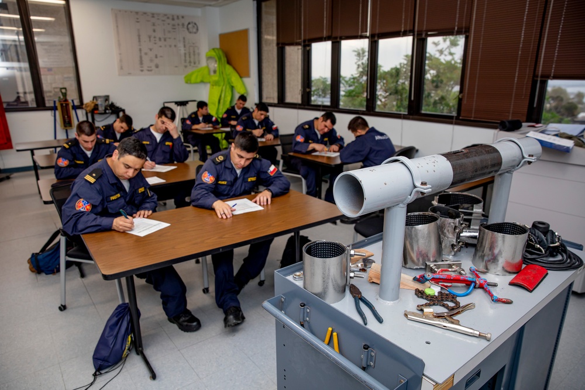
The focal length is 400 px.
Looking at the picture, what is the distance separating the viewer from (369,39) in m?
5.11

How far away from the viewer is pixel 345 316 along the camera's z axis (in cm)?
110

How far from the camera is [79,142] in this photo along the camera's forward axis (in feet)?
12.4

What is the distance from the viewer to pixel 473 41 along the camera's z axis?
4.01 metres

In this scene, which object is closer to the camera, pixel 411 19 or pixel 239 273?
pixel 239 273

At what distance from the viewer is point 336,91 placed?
18.9 feet

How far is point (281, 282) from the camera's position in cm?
133

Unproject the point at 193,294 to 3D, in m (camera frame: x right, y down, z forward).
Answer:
(-0.71, 0.71, 2.83)

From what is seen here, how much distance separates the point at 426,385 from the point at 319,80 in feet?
18.4

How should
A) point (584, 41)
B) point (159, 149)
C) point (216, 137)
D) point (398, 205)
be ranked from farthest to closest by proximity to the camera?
point (216, 137) > point (159, 149) > point (584, 41) > point (398, 205)

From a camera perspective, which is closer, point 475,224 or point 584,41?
point 475,224

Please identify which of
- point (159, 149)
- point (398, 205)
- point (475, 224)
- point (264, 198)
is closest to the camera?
point (398, 205)

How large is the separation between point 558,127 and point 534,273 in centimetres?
225

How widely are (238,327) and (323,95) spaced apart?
14.2 ft

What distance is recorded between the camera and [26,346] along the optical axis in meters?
2.27

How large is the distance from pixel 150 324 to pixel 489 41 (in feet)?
12.8

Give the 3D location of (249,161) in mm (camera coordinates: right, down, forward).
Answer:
(-302, -234, 2775)

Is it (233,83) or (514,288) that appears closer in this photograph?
(514,288)

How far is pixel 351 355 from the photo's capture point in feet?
3.70

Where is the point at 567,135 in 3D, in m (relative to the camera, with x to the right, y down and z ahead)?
(1.94, -0.42, 2.79)

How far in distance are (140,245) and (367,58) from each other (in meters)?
4.22

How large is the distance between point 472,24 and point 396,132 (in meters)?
1.44

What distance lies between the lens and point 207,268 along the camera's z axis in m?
2.97
